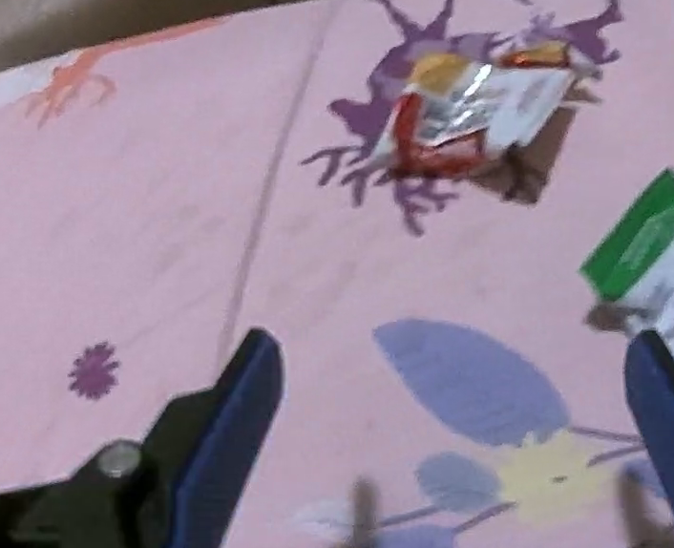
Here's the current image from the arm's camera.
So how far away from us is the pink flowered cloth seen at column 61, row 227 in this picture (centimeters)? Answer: It's about 28.5 centimeters away.
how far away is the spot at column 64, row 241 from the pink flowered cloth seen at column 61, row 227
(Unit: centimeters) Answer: Roughly 1.2 centimeters.
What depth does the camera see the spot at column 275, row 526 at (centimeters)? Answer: The camera is 17.1 centimeters from the spot at column 275, row 526.
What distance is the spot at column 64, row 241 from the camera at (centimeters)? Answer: Around 27.8 centimeters.
